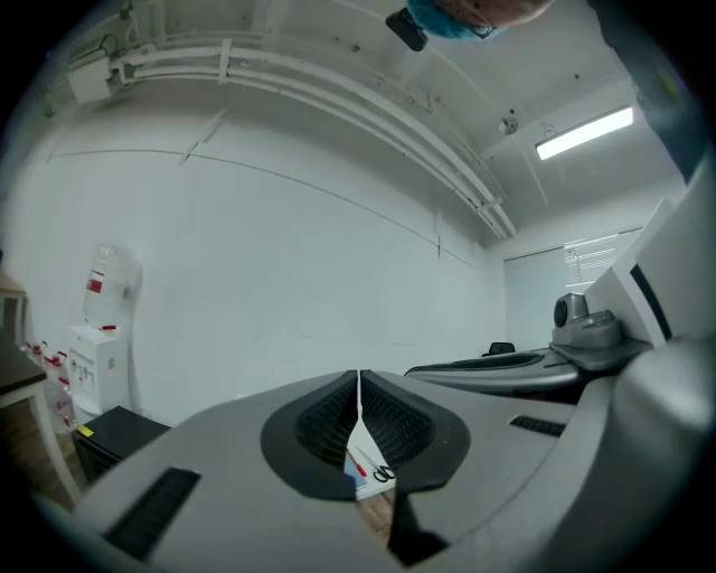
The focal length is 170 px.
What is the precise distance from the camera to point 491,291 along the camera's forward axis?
7.463 feet

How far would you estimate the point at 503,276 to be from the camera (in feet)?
7.005

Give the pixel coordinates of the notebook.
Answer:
(358,475)

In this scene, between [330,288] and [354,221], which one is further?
[354,221]

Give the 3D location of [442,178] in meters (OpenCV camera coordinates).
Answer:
(0.879, -1.132, 1.467)

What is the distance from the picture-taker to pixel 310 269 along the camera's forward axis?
3.601ft

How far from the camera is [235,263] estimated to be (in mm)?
885

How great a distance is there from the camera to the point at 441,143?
1114mm

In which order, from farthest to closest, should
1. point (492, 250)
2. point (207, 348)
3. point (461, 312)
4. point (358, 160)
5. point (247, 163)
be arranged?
1. point (492, 250)
2. point (461, 312)
3. point (358, 160)
4. point (247, 163)
5. point (207, 348)

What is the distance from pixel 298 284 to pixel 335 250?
36.7cm

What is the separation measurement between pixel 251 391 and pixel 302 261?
87.6 centimetres

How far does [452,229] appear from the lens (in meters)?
2.009

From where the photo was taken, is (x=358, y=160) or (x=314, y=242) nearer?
(x=314, y=242)

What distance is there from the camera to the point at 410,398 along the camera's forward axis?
0.066 m

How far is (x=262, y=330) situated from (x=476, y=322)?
2438 mm

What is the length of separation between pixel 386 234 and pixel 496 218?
1.813 m

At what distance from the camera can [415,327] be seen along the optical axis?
4.799 ft

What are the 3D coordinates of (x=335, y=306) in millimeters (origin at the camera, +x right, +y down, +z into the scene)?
(-154, 128, 1145)
